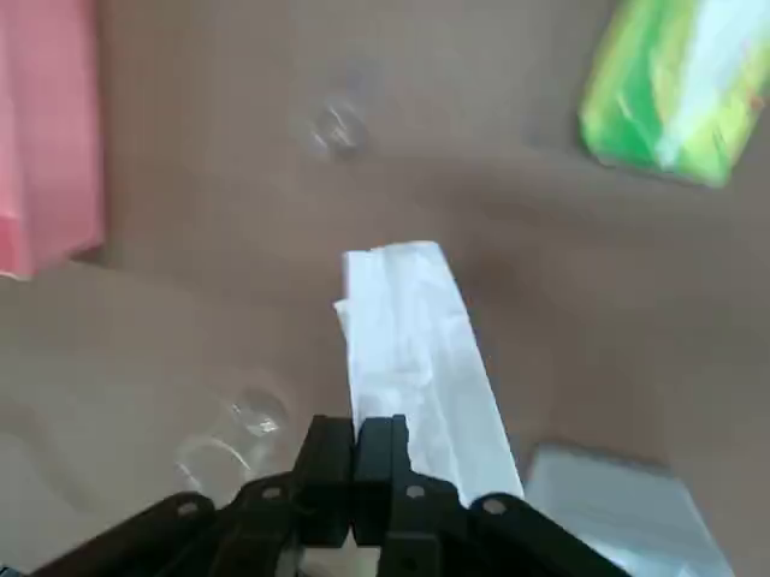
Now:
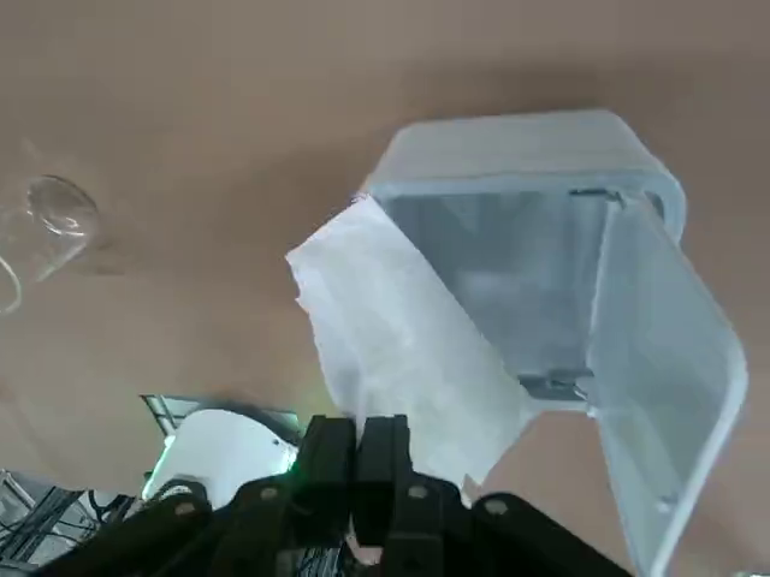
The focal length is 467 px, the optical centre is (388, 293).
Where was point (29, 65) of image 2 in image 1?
[297, 334]
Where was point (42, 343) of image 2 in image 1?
[164, 486]
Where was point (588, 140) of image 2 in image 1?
[675, 518]
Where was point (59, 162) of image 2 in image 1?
[276, 386]
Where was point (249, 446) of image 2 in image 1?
out of view
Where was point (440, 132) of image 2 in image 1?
[576, 471]
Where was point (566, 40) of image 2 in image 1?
[657, 432]
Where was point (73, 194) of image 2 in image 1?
[274, 405]
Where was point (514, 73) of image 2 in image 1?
[621, 438]
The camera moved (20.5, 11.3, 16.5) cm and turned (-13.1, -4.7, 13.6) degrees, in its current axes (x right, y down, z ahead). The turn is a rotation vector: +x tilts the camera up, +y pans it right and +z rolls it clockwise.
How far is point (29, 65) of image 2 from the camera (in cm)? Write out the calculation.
In image 1: (297, 334)
Lens distortion: small
Corrected for the turn = (297, 334) rotated by (13.1, 4.7, -13.6) degrees = (335, 243)
Parallax in x = 335 - 29 = 306 px
Pixels from centre = 335 - 388 = -53 px
Depth = (focal length * move right - pixels from centre * move ahead) / parallax = (467 * 20.5 - (-53) * 16.5) / 306 = (9573.5 - (-874.5)) / 306 = 10448 / 306 = 34.1 cm
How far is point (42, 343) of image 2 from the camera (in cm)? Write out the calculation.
In image 1: (164, 486)
Lens distortion: small
Corrected for the turn = (164, 486) rotated by (13.1, 4.7, -13.6) degrees = (257, 404)
Parallax in x = 257 - 42 = 215 px
Pixels from centre = 257 - 388 = -131 px
Depth = (focal length * move right - pixels from centre * move ahead) / parallax = (467 * 20.5 - (-131) * 16.5) / 215 = (9573.5 - (-2161.5)) / 215 = 11735 / 215 = 54.6 cm
